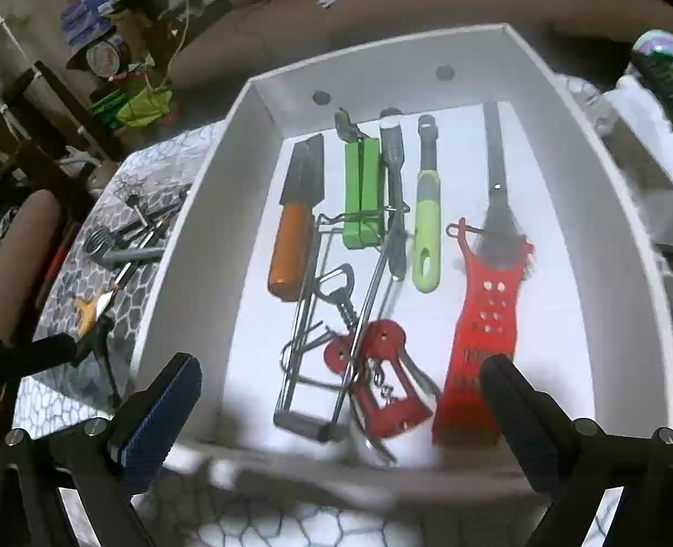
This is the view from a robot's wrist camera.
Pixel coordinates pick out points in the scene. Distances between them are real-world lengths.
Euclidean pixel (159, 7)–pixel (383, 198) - 1925mm
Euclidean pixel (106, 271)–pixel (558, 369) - 547mm
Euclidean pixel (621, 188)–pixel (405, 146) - 243mm
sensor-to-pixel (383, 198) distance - 307mm
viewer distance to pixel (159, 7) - 1222mm
